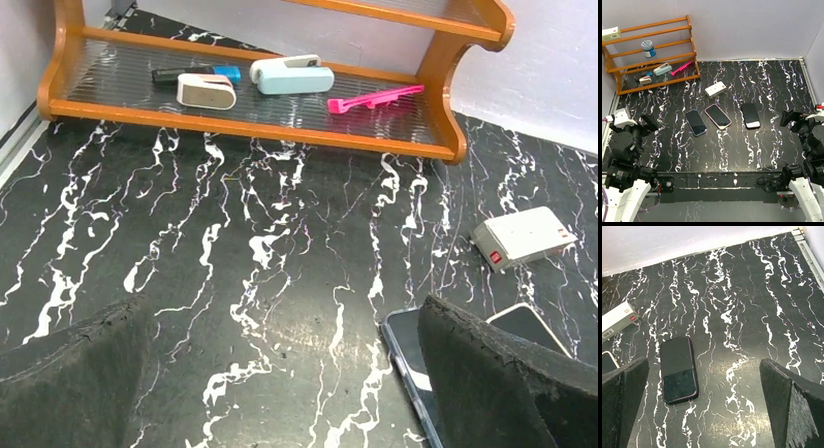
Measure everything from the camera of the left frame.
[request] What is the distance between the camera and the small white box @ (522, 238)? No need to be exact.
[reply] 51 centimeters from the camera.
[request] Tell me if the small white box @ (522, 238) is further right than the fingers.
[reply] yes
